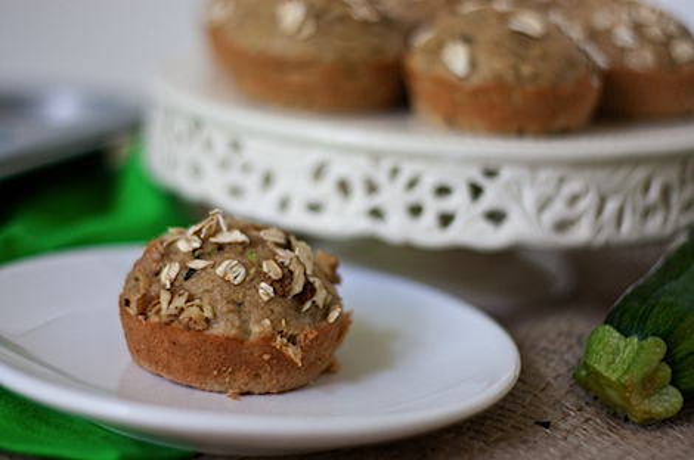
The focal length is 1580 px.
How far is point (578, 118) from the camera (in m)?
0.567
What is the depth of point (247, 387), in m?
0.462
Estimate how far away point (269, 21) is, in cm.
59.2
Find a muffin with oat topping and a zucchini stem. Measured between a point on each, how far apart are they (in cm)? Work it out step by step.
Muffin with oat topping: pixel (232, 308), depth ≈ 46.0 cm
Zucchini stem: pixel (629, 375), depth ≈ 46.3 cm
Difference in the image plane ≈ 11.8 cm
Depth difference = 46.3 - 46.0 = 0.3 cm
Straight-line distance = √(difference in the image plane² + depth difference²) = √(11.8² + 0.3²) = 11.8 cm
